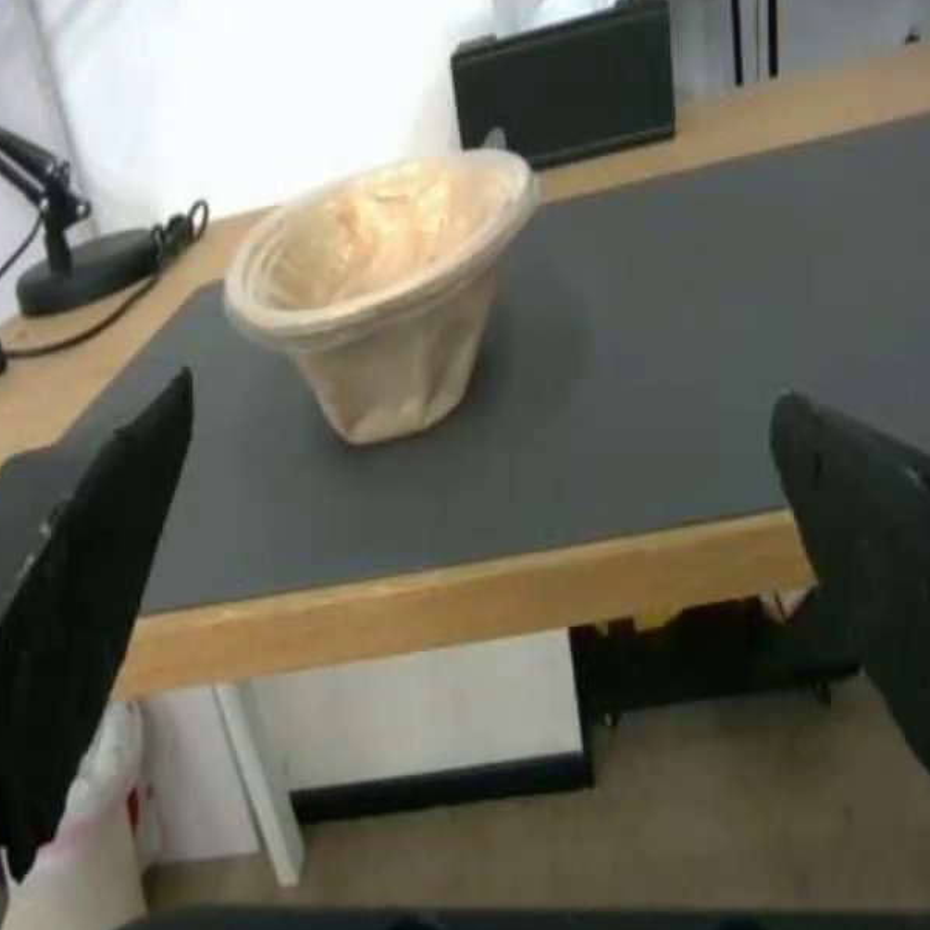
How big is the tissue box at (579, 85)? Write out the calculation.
Physical span ≈ 19.0 cm
Opposite edges: (458, 115), (670, 63)
Span in the image = √((670 - 458)² + (115 - 63)²) = 218 px
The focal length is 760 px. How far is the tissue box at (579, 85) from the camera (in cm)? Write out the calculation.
Distance from the camera = focal length · physical span / span in the image = 760 · 19.0 / 218 = 66.2 cm
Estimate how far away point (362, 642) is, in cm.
29.5
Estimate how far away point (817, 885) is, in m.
0.98
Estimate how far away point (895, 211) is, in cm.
43.3
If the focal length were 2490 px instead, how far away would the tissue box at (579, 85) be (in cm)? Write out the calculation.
Distance from the camera = focal length · physical span / span in the image = 2490 · 19.0 / 218 = 217.0 cm
